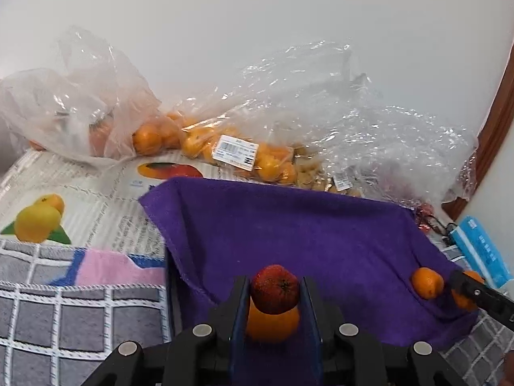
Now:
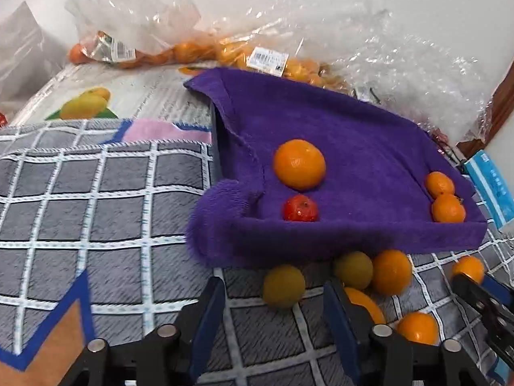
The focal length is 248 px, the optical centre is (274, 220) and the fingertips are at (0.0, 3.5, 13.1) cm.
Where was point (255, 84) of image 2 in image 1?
[218, 195]
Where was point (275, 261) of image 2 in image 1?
out of view
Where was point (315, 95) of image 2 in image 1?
[288, 198]
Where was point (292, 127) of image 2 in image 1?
[263, 246]
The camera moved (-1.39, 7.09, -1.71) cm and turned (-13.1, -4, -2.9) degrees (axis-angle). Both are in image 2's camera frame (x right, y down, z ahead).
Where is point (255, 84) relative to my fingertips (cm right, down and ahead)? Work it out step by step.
In image 1: (218, 195)
Lens distortion: too large to triangulate
Depth by eye: about 24.2 cm
Right of the camera: about -2.0 cm
Down from the camera: about -14.8 cm
From the fingertips = (right, down, depth) - fingertips = (-2.0, -14.8, 24.2) - (0.0, 3.5, 13.1) = (-2.0, -18.3, 11.1) cm
Between the fingers? no
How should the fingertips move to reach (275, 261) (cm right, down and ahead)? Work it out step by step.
In image 1: out of view, so can't triangulate
Depth by eye: about 14.4 cm
Right of the camera = (x - centre x) * depth / focal length = (275 - 274) * 14.4 / 248 = 0.1 cm
Down from the camera = (y - centre y) * depth / focal length = (261 - 220) * 14.4 / 248 = 2.4 cm
From the fingertips = (right, down, depth) - fingertips = (0.1, 2.4, 14.4) - (0.0, 3.5, 13.1) = (0.1, -1.1, 1.3) cm
Between the fingers? no
